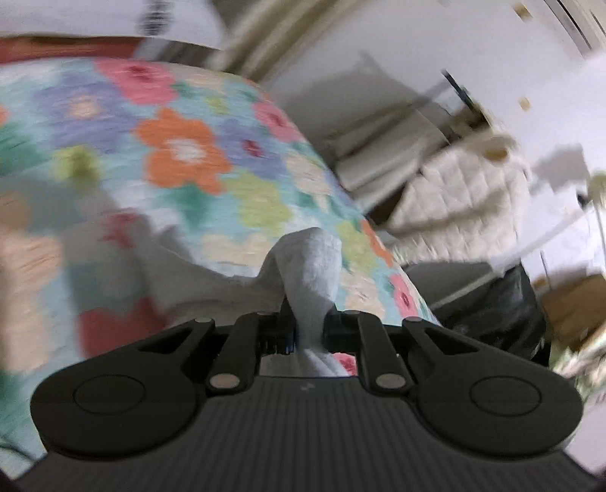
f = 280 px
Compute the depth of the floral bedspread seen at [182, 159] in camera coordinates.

351 millimeters

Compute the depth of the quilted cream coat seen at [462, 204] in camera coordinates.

899 millimeters

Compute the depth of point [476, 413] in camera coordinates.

45 millimeters

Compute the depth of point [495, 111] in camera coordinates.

1003 millimeters

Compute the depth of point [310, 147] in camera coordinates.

744 millimeters

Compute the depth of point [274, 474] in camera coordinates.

35 millimeters

